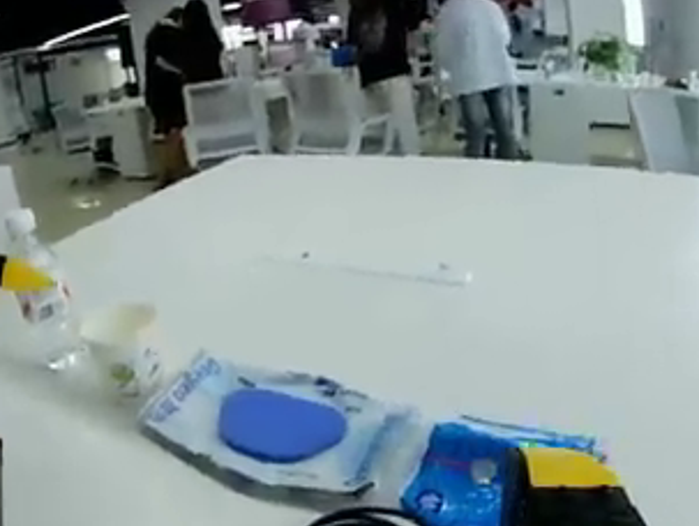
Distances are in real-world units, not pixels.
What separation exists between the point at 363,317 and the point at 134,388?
253 millimetres

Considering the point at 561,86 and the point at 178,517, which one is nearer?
the point at 178,517

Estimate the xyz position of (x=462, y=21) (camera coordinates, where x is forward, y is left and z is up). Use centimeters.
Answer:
(246.1, -69.3, 132.3)

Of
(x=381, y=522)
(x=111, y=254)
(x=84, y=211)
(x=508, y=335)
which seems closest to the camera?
(x=381, y=522)

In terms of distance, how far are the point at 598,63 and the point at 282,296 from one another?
3.399 m

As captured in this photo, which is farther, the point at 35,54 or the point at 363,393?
the point at 35,54

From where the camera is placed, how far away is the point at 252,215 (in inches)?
33.85

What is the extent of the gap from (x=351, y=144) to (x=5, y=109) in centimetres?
449.6

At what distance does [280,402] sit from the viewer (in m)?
0.393

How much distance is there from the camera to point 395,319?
0.525 metres

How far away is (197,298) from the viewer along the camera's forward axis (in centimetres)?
59.1

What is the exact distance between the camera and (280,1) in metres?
3.240

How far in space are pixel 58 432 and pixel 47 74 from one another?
5.698m

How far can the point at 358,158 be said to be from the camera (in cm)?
120.0

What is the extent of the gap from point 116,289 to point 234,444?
0.378m

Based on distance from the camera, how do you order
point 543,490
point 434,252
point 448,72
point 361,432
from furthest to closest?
point 448,72, point 434,252, point 361,432, point 543,490

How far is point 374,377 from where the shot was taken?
43.8cm

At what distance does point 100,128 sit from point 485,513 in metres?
4.844

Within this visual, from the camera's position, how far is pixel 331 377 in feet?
1.444

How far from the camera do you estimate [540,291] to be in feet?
1.810

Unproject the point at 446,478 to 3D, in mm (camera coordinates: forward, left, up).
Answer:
(312, -73, -148)

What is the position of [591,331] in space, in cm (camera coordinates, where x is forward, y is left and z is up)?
(47.0, -26.1, -7.3)

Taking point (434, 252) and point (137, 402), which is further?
point (434, 252)
